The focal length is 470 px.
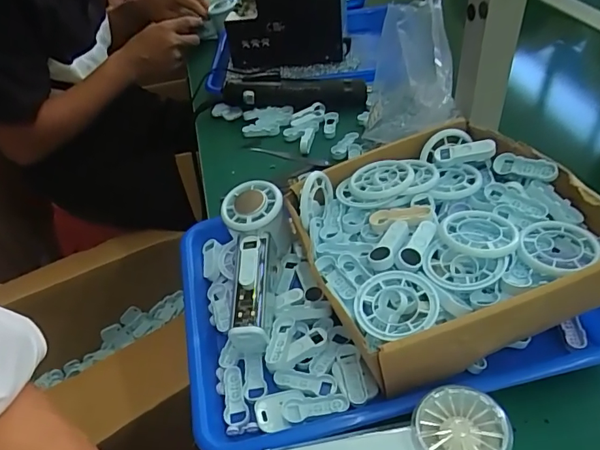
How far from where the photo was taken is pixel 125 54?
81.5 centimetres

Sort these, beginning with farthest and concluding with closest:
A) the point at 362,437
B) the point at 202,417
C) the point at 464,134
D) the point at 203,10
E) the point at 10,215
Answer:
the point at 10,215 > the point at 203,10 > the point at 464,134 > the point at 202,417 > the point at 362,437

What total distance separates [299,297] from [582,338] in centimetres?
22.6

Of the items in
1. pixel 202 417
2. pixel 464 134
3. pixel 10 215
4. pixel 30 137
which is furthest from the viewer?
pixel 10 215

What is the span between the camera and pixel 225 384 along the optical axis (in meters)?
0.373

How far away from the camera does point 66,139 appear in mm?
841

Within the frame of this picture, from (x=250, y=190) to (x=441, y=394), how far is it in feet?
0.796

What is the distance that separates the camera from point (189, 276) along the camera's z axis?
0.451 meters

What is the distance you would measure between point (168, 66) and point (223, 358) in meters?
0.617

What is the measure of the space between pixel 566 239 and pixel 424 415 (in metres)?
0.178

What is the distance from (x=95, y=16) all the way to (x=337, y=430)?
0.901 meters

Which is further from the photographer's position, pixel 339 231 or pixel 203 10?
pixel 203 10

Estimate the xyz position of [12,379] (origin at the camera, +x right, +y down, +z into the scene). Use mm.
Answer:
(-167, 90, 262)

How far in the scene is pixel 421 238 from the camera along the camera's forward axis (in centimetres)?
36.4

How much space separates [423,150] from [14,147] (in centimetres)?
69.4

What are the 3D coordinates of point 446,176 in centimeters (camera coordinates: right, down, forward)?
(13.2, -4.3, 42.8)

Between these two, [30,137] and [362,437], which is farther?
[30,137]

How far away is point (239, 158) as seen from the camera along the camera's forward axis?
63.0cm

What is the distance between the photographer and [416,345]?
298 millimetres

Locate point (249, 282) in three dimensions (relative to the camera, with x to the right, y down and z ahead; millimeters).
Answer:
(-42, 48, 389)

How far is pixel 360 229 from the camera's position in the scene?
1.315ft

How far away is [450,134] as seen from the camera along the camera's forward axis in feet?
1.422

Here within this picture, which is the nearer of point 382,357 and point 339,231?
point 382,357
